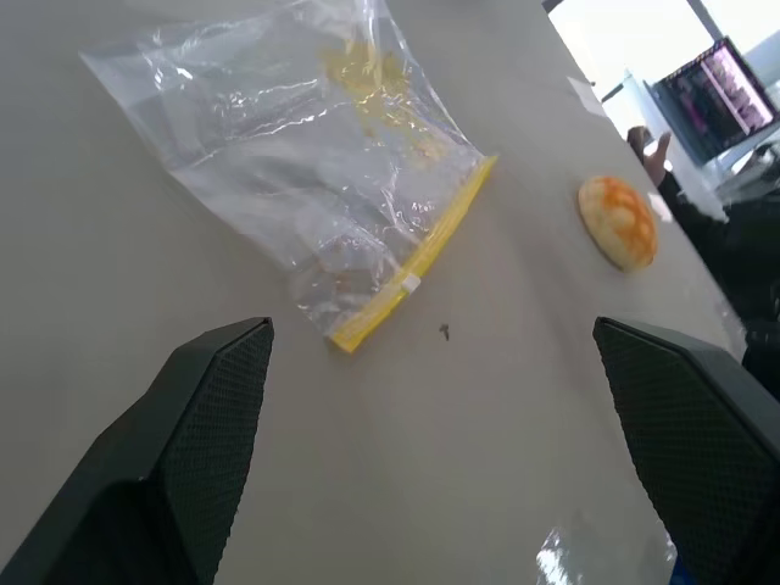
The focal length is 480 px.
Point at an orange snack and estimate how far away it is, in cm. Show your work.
Location: (618, 219)
Endpoints: (593, 177), (646, 266)
Apparent span = √((646 - 593)² + (266 - 177)²) = 104 px
True span ≈ 9.4 cm
Depth = focal length · true span / apparent span = 480 · 9.4 / 104 = 43.4 cm
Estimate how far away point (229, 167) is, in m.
0.198
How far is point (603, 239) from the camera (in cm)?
42.1
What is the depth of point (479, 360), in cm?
24.3
